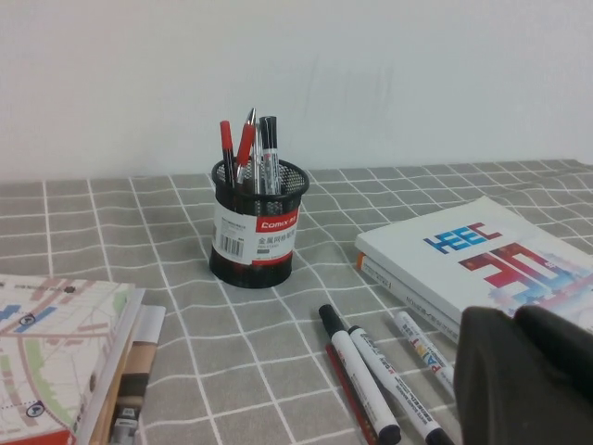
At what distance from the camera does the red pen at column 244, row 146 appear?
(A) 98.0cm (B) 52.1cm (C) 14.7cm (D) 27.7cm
B
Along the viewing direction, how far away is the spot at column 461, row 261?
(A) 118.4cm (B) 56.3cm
B
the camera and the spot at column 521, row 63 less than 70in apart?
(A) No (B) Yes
B
